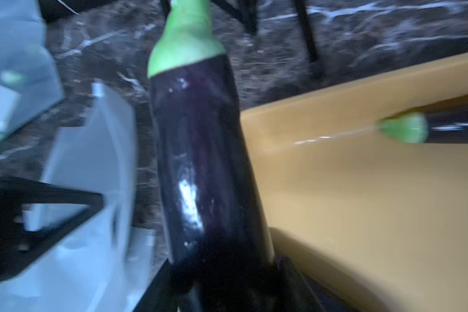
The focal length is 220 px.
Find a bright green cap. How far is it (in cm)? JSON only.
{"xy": [407, 129], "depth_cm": 20.9}
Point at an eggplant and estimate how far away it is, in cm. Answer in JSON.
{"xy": [441, 118], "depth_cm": 19.5}
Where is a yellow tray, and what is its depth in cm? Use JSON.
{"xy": [405, 223], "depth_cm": 21.0}
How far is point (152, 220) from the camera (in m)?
0.300
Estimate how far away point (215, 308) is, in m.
0.065
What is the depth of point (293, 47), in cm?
30.1
